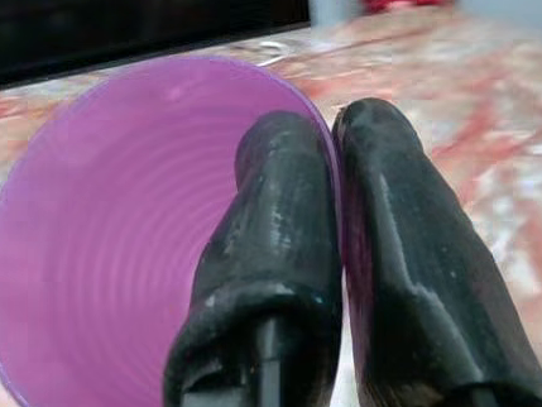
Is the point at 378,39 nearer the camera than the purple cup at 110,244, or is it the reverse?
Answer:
the purple cup at 110,244
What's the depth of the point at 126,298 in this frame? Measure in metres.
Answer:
approx. 0.124 metres
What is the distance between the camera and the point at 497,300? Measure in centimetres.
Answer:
approx. 6.5 centimetres
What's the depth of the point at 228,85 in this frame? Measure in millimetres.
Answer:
approx. 115 millimetres
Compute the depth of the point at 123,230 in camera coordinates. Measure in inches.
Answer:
approx. 5.0 inches
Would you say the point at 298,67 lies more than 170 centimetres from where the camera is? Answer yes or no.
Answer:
no
